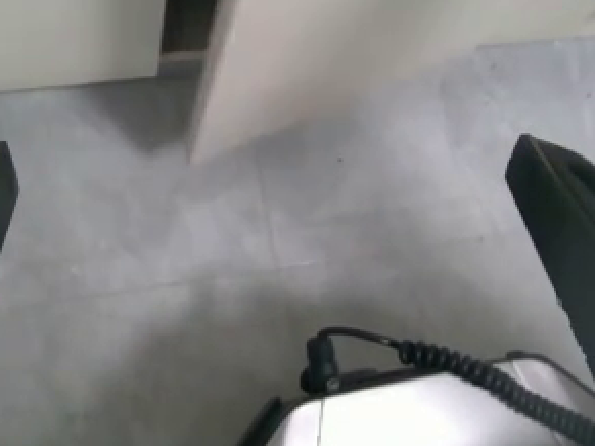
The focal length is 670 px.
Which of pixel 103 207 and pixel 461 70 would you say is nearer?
pixel 103 207

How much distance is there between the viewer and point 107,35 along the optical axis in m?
0.603

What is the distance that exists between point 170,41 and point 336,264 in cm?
33.3

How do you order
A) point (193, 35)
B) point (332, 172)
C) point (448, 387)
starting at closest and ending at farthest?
point (448, 387)
point (193, 35)
point (332, 172)

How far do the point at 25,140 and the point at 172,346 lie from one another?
0.301 meters

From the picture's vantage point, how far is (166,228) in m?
0.783

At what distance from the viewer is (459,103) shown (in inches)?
36.49

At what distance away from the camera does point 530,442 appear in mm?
576

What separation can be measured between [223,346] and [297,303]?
0.103 m

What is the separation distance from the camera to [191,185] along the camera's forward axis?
80.1 cm

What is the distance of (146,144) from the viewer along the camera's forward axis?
79.4 cm

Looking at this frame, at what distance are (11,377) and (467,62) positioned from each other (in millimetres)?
718

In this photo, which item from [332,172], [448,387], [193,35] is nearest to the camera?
[448,387]

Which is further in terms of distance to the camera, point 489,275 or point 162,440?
point 489,275

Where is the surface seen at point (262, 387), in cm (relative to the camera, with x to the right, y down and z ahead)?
(-4.4, 18.9, 77.2)

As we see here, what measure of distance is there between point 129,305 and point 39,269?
0.366ft

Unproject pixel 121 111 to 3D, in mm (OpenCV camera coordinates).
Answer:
(-219, -137, 793)

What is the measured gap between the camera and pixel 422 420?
552 millimetres

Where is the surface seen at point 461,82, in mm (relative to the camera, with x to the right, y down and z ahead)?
(220, -193, 934)

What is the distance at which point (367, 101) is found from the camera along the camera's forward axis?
2.943 ft

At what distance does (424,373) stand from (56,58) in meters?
0.442

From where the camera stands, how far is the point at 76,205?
2.486 feet

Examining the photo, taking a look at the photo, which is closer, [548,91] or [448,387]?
[448,387]
